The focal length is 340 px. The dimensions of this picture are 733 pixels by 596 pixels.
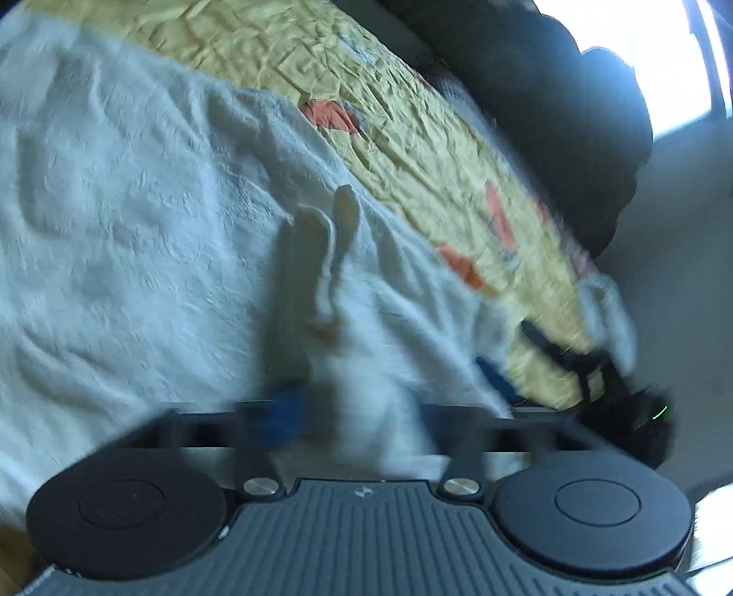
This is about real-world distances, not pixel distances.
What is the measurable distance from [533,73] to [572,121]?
0.317 metres

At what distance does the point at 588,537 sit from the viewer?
0.042 m

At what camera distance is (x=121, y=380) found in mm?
98

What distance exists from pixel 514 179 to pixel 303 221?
76.3 centimetres

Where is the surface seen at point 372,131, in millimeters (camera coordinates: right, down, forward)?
(10, -175, 305)

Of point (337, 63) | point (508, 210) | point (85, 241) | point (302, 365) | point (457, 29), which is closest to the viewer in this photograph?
point (85, 241)

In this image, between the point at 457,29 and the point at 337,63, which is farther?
the point at 457,29

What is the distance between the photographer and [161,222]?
0.424 ft

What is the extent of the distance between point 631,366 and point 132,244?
4.893 ft

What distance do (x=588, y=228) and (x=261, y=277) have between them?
7.155ft

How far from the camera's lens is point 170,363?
0.379 feet

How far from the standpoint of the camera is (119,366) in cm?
9.9

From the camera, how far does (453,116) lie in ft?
1.960

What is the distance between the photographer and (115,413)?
0.092m

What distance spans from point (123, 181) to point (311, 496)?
14.3cm

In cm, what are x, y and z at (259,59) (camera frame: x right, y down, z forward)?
(-8.7, -20.9, 22.2)

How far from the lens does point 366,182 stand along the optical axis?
0.850 ft

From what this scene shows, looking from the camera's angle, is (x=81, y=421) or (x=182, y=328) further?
(x=182, y=328)

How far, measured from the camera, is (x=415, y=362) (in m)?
0.177

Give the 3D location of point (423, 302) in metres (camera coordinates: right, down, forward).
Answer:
(0.039, -0.005, 0.222)

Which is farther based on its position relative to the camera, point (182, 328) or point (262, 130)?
point (262, 130)

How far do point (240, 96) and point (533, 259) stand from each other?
22.80 inches

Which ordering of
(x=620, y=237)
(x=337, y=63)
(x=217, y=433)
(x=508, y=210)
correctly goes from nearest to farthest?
(x=217, y=433) → (x=337, y=63) → (x=508, y=210) → (x=620, y=237)
